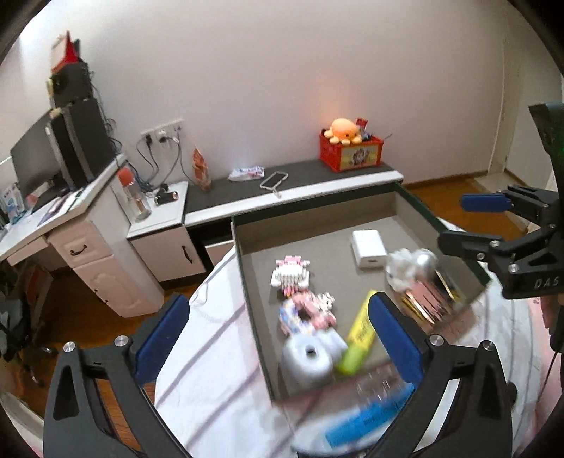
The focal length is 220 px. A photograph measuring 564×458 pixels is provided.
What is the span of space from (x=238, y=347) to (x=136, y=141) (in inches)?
45.74

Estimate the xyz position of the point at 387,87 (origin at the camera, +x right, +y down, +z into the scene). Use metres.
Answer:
(0.721, -0.933, 1.039)

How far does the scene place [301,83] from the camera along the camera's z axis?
0.96 meters

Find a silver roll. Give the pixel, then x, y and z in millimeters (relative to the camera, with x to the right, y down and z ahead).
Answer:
(310, 356), at (27, 99, 150)

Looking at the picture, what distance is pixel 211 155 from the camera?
3.617 feet

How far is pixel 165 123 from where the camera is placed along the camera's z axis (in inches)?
35.78

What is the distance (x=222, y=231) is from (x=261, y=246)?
2.324 ft

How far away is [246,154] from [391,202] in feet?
3.18

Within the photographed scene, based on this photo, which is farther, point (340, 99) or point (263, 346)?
point (340, 99)

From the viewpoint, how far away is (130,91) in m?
0.73

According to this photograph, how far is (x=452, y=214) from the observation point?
1.37m

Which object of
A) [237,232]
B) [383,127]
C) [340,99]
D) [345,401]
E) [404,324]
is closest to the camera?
[404,324]

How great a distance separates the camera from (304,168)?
1177mm

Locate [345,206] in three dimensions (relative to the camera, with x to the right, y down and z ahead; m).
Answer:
(0.108, -0.038, 0.328)

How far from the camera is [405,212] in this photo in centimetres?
32.1

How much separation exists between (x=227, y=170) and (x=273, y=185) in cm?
31.4

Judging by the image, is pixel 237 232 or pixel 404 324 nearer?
pixel 404 324

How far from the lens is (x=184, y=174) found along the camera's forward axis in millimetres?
1119
